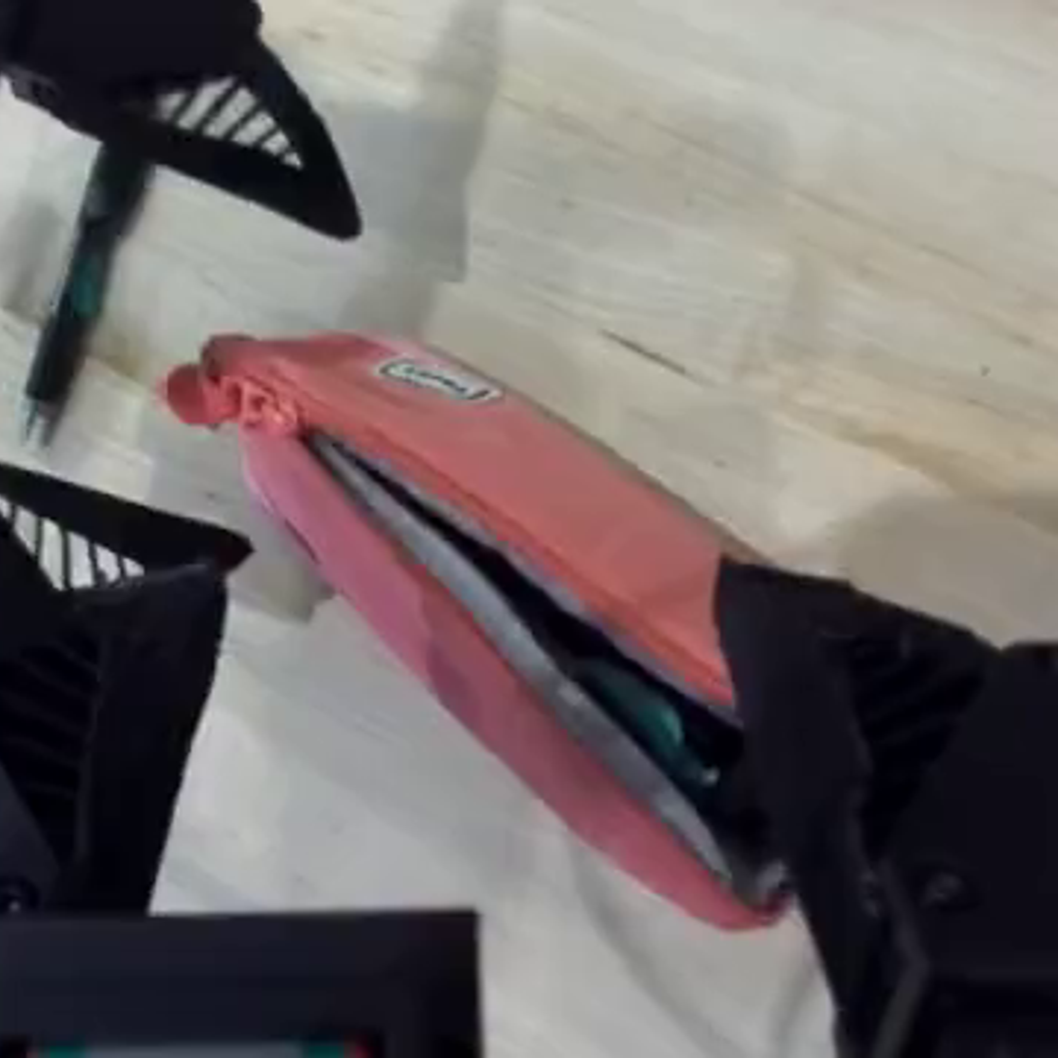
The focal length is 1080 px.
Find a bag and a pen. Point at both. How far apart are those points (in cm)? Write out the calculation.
Bag: at (518, 559), depth ~ 26.4 cm
Pen: at (107, 230), depth ~ 42.0 cm
Gap across the image ~ 19.5 cm
Depth gap = 42.0 - 26.4 = 15.6 cm
Distance = sqrt(gap across the image**2 + depth gap**2) = sqrt(19.5**2 + 15.6**2) = 25.0 cm
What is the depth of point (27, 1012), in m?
0.092
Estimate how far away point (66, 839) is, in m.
0.120
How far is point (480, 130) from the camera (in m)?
0.375
